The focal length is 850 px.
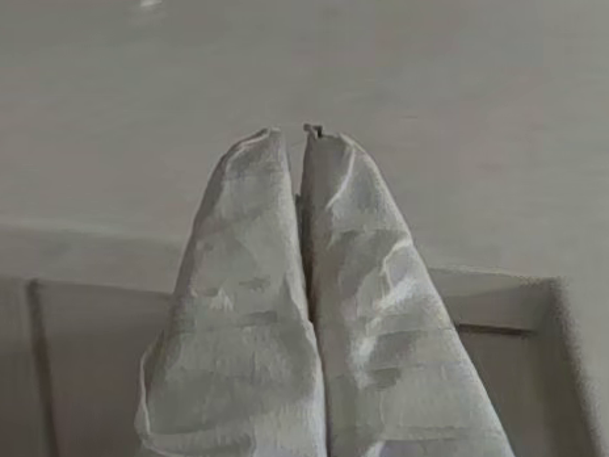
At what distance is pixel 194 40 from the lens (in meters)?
0.396

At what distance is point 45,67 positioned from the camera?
36.9 centimetres

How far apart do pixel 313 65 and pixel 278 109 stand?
37 millimetres

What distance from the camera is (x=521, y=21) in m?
0.453

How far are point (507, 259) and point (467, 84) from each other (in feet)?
0.327

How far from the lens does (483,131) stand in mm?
398

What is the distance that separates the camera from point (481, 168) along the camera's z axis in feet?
1.256

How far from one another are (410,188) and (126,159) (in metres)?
0.122

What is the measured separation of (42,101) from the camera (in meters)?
0.357

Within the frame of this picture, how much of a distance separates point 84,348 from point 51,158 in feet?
0.327

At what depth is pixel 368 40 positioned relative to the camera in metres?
0.420

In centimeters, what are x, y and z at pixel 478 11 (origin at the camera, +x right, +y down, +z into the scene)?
(9.0, -11.5, 45.3)

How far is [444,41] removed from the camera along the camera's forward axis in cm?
43.2

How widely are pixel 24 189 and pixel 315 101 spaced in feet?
0.454

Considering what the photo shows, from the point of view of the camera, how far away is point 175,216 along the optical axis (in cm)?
33.5

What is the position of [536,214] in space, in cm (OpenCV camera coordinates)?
(9.8, -0.6, 37.4)

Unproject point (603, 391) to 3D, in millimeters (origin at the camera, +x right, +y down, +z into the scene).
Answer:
(110, 61, 329)

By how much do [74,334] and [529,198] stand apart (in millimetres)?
214
